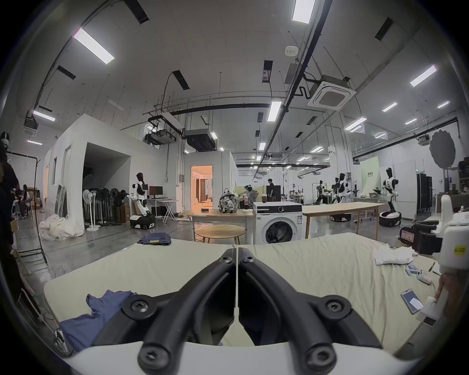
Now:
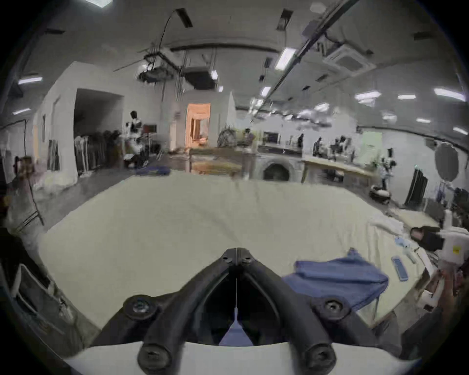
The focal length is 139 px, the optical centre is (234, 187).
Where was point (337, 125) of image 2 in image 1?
[335, 163]
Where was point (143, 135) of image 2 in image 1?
[150, 196]
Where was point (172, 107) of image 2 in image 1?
[177, 169]
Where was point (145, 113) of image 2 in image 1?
[151, 175]
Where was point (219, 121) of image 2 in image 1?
[222, 180]
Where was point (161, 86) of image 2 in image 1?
[165, 149]
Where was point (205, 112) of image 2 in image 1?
[208, 172]
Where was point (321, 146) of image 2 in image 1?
[323, 188]
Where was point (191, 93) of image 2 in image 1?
[194, 154]
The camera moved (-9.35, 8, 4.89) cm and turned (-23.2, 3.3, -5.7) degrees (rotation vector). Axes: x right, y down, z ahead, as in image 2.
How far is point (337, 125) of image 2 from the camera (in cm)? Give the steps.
Same point in image 1: (335, 163)
Lens distortion: too large to triangulate
Depth by eye ~ 504.9 cm
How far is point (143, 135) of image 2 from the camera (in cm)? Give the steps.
Same point in image 1: (150, 196)
Lens distortion: too large to triangulate
Depth by eye ~ 440.4 cm
